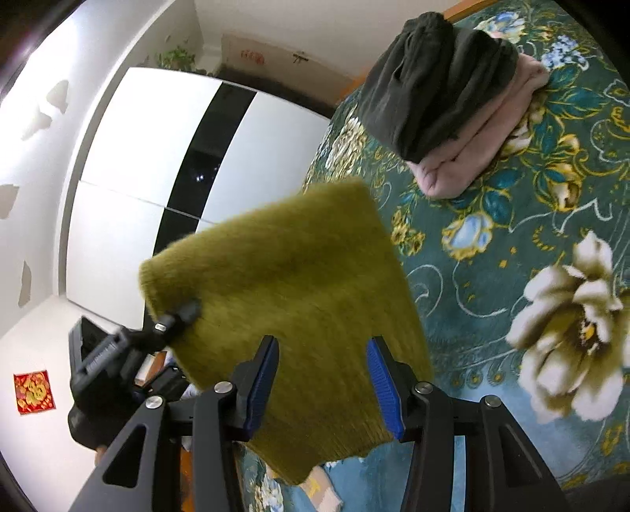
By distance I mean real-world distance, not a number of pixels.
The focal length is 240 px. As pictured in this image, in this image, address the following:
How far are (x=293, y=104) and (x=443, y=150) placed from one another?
1.703 m

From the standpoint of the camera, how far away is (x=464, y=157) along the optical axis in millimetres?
262

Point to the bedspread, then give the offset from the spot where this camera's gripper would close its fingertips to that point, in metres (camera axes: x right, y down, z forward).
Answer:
(512, 245), offset (0.215, -0.073, 0.077)

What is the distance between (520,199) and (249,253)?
0.297m

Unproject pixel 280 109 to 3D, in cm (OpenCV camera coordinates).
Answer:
(-29.2, -125.3, 147.8)

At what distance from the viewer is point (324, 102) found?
9.613 feet

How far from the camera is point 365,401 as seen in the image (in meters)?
0.179

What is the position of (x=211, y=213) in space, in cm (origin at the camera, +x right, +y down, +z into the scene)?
(-77.0, -45.5, 156.5)

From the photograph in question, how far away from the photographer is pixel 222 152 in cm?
146.3

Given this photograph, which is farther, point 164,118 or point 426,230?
point 164,118

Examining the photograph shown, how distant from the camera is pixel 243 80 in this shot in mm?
2522

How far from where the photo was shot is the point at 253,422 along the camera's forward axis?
6.9 centimetres

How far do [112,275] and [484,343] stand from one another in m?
2.202

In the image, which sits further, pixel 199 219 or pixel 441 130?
pixel 199 219

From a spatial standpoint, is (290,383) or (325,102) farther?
(325,102)

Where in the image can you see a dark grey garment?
(437, 83)

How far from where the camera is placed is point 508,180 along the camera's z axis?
0.217 m

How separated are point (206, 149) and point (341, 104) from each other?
97.6 cm

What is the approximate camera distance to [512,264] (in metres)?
0.203
